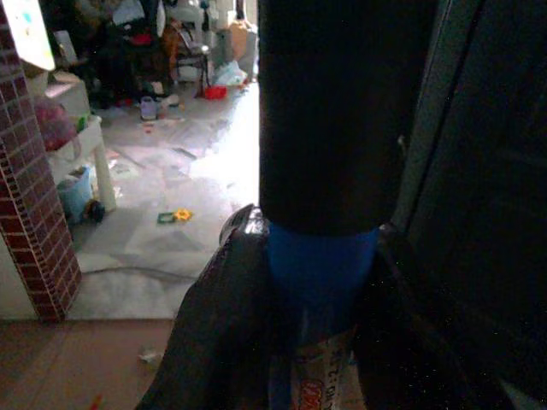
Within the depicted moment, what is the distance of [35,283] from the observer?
3.021ft

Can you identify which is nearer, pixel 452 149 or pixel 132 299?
pixel 452 149

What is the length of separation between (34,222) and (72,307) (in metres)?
0.330

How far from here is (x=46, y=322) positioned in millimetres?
1004

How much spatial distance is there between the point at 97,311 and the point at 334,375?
1.152 m

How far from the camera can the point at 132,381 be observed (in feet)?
2.877

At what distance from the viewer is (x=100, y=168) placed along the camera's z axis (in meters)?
1.403

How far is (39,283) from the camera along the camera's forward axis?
3.022 ft

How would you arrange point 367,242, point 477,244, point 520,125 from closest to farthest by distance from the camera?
point 367,242
point 520,125
point 477,244

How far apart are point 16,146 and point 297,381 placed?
3.098ft

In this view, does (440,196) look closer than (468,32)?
No

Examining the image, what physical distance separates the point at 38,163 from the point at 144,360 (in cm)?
57.8

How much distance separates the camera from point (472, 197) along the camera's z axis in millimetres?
811

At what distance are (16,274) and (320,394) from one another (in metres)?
1.084

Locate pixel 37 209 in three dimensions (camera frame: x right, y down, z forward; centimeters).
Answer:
(-59.5, 2.4, 87.7)

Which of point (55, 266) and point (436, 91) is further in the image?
point (55, 266)

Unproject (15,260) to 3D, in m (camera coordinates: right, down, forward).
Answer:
(-0.648, 0.150, 0.877)

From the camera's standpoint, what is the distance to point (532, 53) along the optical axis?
2.156 ft

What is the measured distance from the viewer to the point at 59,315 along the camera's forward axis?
3.258 feet

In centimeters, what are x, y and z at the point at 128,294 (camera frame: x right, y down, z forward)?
(-46.4, 30.0, 111.4)

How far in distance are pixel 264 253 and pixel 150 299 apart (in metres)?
1.149

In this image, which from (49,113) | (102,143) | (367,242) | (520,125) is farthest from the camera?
(102,143)

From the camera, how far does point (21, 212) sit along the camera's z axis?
813 millimetres
